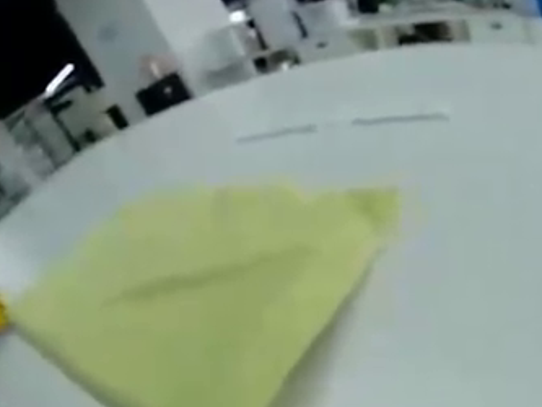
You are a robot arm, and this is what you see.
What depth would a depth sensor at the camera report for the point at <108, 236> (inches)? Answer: Approximately 15.0 in
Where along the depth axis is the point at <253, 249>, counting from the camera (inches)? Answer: Approximately 9.4 in
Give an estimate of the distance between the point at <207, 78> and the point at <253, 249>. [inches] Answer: Approximately 115.5 in
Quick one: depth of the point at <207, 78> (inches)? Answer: Approximately 113.4 in
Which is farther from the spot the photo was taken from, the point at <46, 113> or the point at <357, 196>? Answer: The point at <46, 113>
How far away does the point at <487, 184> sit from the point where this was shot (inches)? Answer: Approximately 8.7 in
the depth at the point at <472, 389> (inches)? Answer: Approximately 4.3 in
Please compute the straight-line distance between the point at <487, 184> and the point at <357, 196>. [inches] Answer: Approximately 4.1 in
